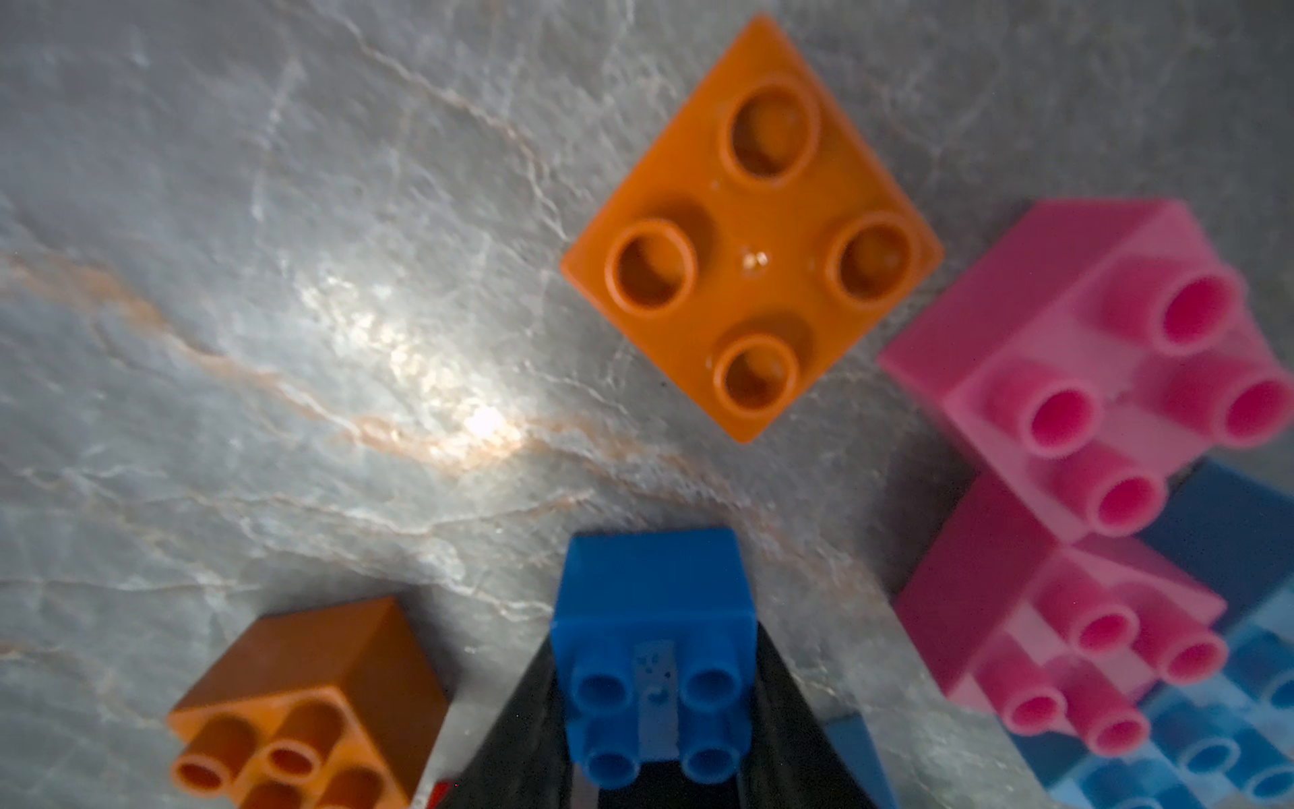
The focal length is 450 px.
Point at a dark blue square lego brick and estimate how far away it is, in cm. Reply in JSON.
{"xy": [654, 616], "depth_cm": 7.2}
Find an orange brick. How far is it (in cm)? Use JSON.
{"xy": [307, 723], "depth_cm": 7.4}
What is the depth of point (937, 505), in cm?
8.4
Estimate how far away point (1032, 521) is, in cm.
7.0
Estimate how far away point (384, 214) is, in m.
0.07
